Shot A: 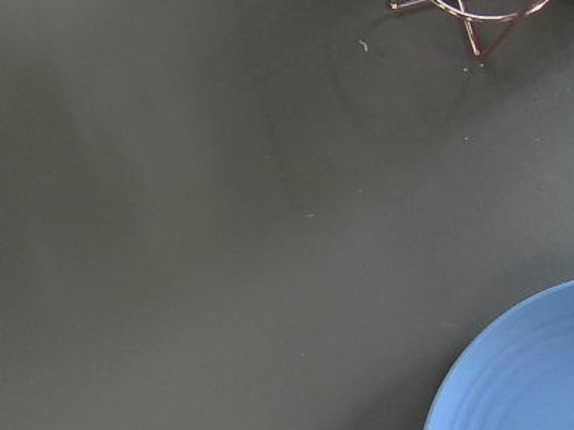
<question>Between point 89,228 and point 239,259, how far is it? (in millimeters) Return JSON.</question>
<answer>{"estimate_mm": 88}</answer>
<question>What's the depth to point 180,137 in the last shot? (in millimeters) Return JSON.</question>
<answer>{"estimate_mm": 394}</answer>
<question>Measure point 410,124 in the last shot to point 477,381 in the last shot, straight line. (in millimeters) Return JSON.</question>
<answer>{"estimate_mm": 150}</answer>
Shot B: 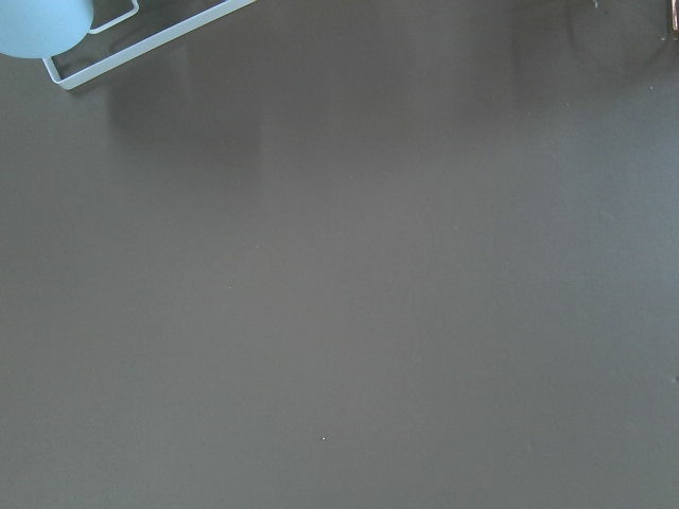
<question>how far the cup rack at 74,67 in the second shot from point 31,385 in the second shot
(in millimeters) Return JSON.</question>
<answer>{"estimate_mm": 255}</answer>
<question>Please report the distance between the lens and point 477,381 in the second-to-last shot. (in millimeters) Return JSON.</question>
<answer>{"estimate_mm": 368}</answer>
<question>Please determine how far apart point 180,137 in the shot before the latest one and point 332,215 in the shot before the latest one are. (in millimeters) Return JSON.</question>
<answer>{"estimate_mm": 98}</answer>
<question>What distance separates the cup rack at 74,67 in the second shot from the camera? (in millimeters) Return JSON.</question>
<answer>{"estimate_mm": 392}</answer>
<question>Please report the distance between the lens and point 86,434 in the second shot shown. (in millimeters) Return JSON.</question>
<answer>{"estimate_mm": 385}</answer>
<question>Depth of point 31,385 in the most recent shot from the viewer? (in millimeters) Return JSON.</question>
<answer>{"estimate_mm": 387}</answer>
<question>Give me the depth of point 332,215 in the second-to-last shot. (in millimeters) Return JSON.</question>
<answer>{"estimate_mm": 390}</answer>
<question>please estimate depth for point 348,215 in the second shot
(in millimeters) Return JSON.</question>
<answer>{"estimate_mm": 389}</answer>
